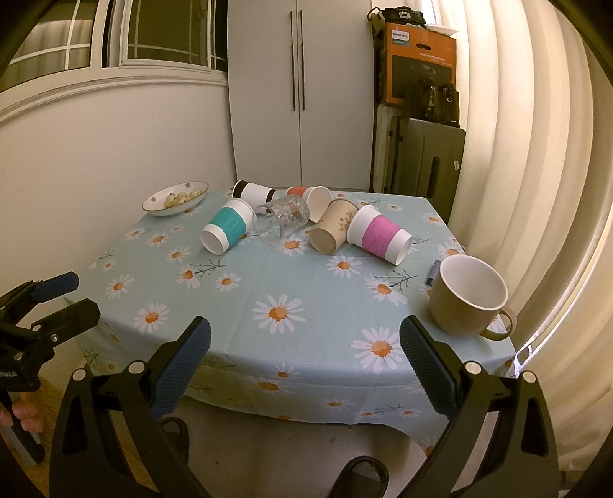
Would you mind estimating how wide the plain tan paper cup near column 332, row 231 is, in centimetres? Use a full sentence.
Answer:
The span of the plain tan paper cup near column 332, row 231 from edge to edge is 5.1 centimetres.
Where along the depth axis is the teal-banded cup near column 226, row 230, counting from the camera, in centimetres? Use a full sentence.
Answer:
Along the camera's viewing axis, the teal-banded cup near column 226, row 230 is 38.0 centimetres out.
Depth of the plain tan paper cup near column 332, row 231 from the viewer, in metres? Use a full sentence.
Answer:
The plain tan paper cup near column 332, row 231 is at a depth of 0.361 metres.
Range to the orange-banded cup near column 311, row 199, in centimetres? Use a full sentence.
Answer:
The orange-banded cup near column 311, row 199 has a depth from the camera of 44.4 centimetres.
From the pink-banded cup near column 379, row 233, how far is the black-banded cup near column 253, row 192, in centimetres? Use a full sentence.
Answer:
The distance of the pink-banded cup near column 379, row 233 from the black-banded cup near column 253, row 192 is about 28.6 centimetres.
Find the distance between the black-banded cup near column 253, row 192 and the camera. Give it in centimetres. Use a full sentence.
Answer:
From the lens, the black-banded cup near column 253, row 192 is about 49.1 centimetres away.
